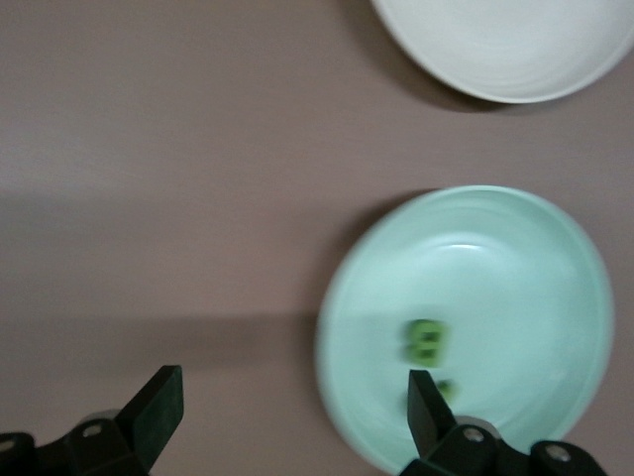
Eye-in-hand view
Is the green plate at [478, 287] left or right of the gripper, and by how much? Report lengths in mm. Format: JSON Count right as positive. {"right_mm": 120}
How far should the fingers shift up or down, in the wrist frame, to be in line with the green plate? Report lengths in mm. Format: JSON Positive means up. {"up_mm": 22}
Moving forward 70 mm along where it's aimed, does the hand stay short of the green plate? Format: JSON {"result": true}
